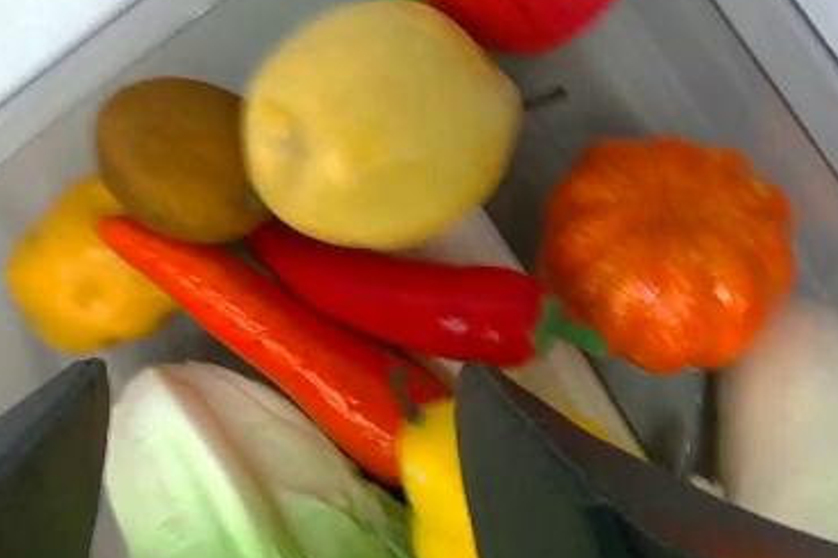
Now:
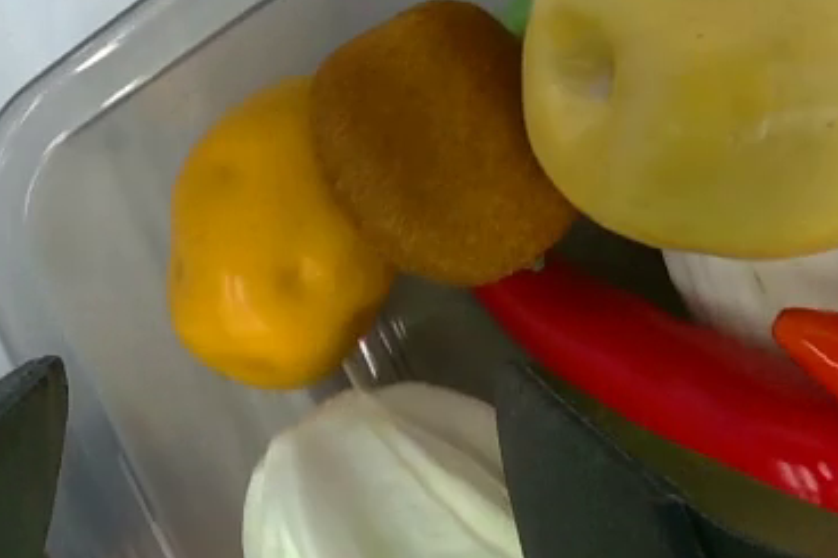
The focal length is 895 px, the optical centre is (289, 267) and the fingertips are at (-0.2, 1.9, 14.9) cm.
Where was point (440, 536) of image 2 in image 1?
[249, 414]
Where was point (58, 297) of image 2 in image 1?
out of view
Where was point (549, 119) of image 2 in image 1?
[262, 166]
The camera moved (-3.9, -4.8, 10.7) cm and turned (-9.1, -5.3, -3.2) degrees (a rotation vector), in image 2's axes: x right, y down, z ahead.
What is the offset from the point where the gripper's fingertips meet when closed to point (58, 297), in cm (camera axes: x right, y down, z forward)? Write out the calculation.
Same point in image 1: out of view, so can't triangulate
Depth ≈ 23.2 cm
Right of the camera = (x - centre x) * depth / focal length = (58 - 289) * 23.2 / 895 = -6.0 cm
Down from the camera = (y - centre y) * depth / focal length = (297 - 267) * 23.2 / 895 = 0.8 cm
Offset = (right, down, depth) - fingertips = (-6.0, 0.8, 23.2) - (-0.2, 1.9, 14.9) = (-5.8, -1.1, 8.3) cm
Is that point where the fingertips would close? no
